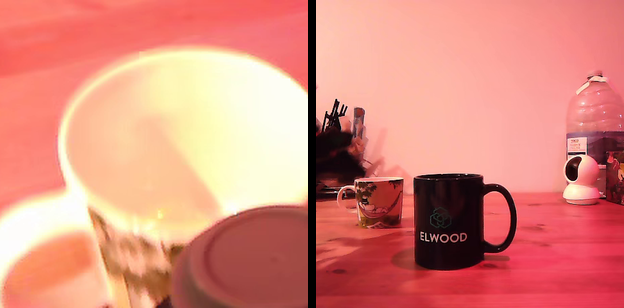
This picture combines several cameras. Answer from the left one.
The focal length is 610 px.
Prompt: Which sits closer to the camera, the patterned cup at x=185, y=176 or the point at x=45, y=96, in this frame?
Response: patterned cup at x=185, y=176

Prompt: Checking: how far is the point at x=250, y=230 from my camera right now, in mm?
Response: 104

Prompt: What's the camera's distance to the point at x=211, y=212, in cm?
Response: 25.8

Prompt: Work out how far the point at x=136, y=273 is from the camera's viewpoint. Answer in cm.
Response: 17.8

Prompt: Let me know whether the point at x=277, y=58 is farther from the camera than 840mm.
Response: no

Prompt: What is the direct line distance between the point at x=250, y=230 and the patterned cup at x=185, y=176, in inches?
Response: 5.7

